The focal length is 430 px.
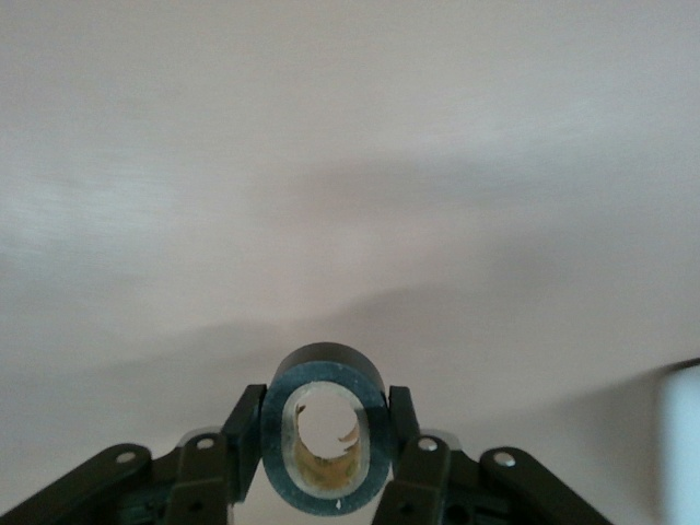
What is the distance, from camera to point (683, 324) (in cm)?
26.9

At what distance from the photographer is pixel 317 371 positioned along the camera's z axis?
0.442 feet

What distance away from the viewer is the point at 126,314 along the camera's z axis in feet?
0.70

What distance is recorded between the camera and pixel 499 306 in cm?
24.6

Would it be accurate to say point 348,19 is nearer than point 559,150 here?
Yes

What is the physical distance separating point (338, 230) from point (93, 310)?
130 millimetres

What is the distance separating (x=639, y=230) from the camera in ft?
0.83

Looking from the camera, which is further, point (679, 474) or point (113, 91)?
point (679, 474)

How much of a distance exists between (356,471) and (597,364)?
0.641 ft

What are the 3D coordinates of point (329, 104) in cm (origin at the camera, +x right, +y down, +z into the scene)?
(-1.2, -8.2, 21.3)

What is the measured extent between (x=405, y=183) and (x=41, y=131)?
176 mm

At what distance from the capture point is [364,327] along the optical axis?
0.23 metres

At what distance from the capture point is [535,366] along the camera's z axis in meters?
0.26

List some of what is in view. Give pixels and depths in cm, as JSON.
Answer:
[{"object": "tape roll", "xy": [326, 364], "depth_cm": 13.5}]

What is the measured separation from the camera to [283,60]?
207mm

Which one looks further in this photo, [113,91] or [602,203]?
[602,203]

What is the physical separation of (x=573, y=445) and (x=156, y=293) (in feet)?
0.88

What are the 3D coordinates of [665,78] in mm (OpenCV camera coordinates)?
(179, -108, 241)
